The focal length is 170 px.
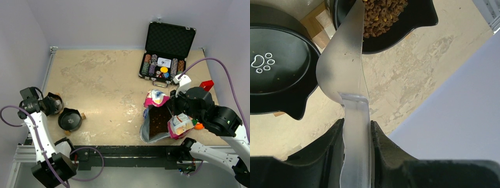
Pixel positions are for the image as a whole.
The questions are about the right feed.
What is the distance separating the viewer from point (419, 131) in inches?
27.83

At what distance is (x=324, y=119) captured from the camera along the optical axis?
1.320 feet

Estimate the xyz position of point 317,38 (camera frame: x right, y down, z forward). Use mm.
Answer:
(-65, -62, 185)

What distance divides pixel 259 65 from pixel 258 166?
20.4 centimetres

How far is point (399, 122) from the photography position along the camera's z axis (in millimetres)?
717

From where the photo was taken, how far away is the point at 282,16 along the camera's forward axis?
16.4cm

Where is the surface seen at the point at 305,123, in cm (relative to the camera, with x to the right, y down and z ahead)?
(-16.0, 6.7, 37.5)

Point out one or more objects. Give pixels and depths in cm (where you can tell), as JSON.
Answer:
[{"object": "black bowl", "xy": [417, 23], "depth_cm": 23.0}, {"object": "translucent plastic scoop", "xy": [343, 66]}, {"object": "pet food", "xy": [386, 11], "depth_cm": 21.1}]

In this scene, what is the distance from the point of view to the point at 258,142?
341 mm

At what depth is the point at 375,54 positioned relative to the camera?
32.1 cm

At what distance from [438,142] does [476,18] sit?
17.40 inches

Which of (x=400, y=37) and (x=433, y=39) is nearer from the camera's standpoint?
(x=400, y=37)

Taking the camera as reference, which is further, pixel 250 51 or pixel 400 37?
pixel 400 37

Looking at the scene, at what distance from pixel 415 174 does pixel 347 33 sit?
0.13 metres

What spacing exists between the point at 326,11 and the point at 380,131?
16.1 cm

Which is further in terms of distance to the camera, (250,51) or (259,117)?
(259,117)

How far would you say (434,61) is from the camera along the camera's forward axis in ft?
1.51

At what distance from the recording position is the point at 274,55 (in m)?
0.19
